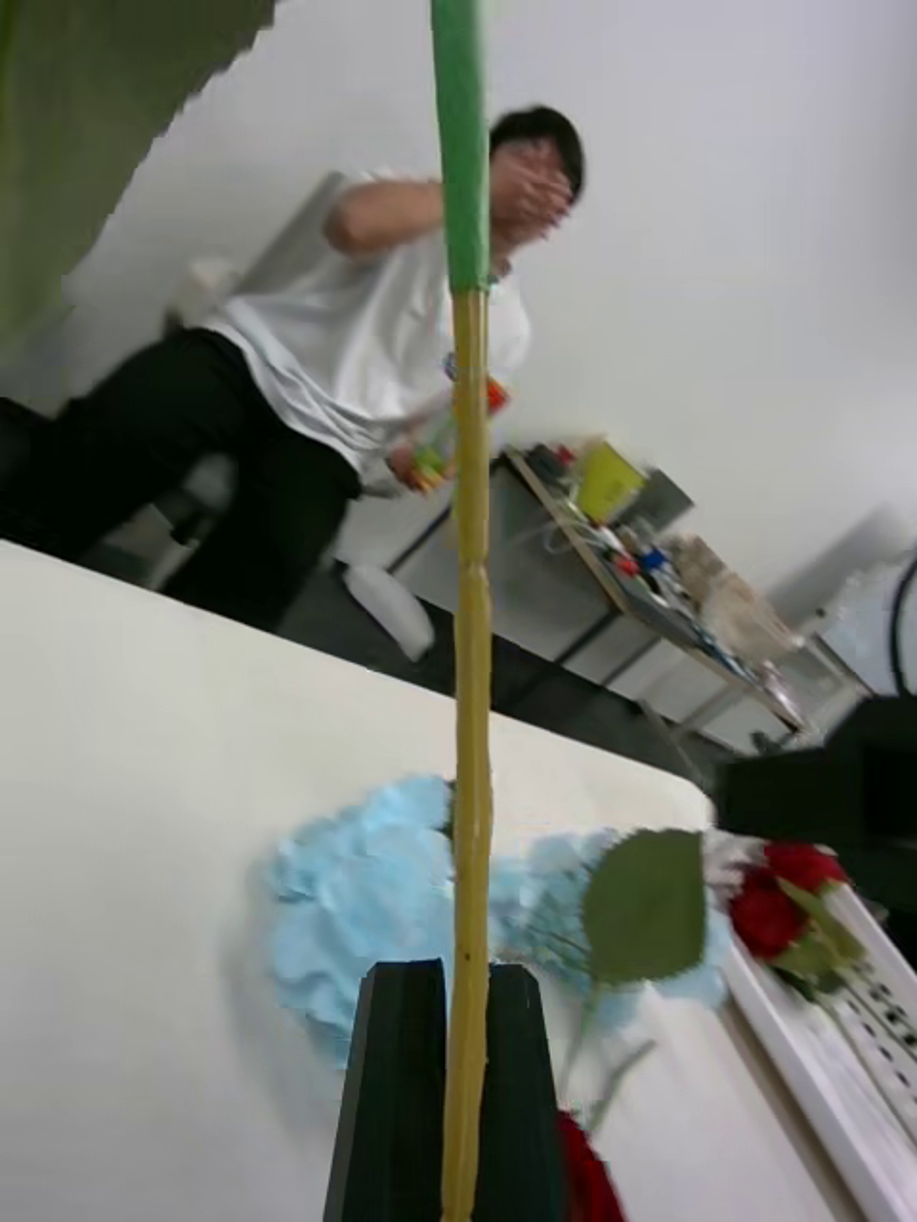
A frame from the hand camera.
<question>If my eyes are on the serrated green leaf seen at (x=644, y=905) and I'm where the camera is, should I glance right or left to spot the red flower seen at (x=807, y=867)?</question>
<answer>right</answer>
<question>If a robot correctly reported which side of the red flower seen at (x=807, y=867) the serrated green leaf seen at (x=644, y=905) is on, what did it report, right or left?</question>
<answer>left</answer>
